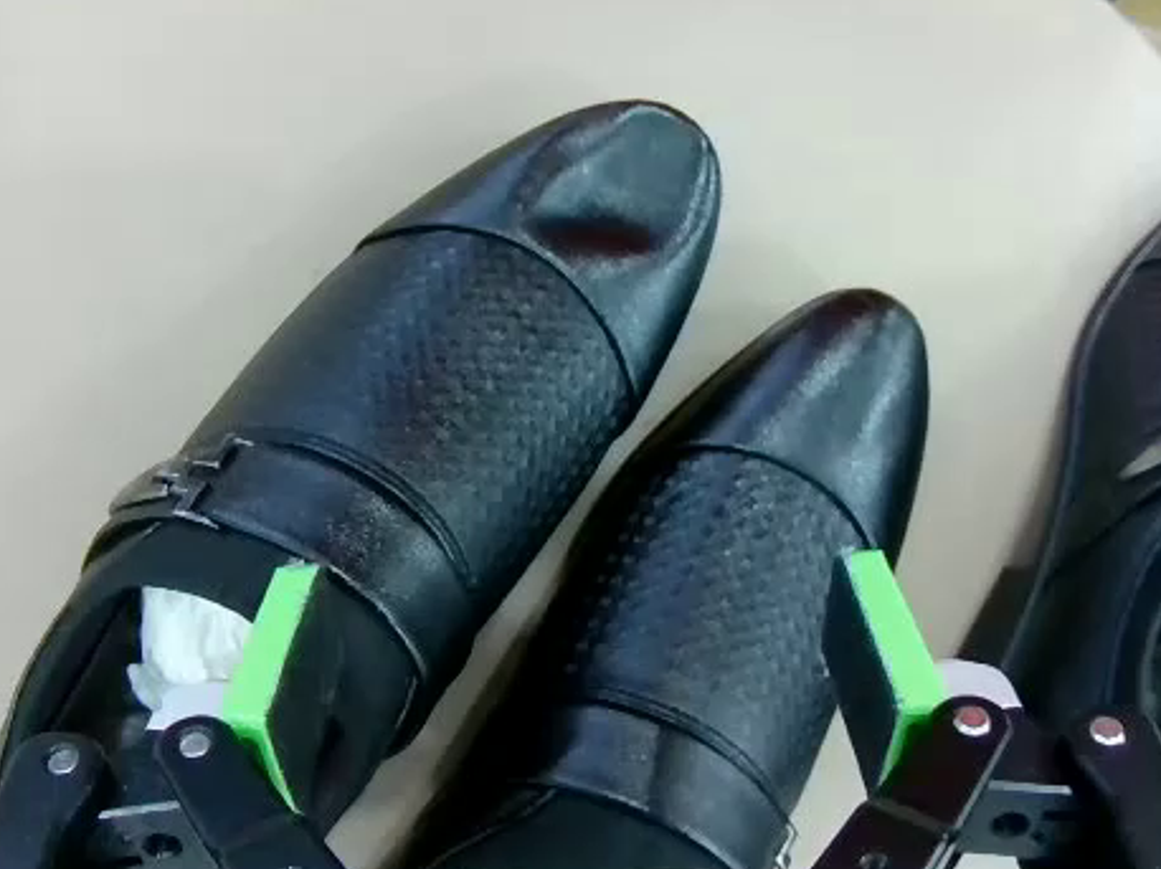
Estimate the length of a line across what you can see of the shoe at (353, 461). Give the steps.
Real size ≈ 7.8 cm
Edges: (237, 382), (517, 574)
Size in the image = √((517 - 237)² + (574 - 382)²) = 340 px
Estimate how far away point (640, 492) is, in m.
0.232
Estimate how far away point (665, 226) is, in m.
0.240
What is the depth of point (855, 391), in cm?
23.8
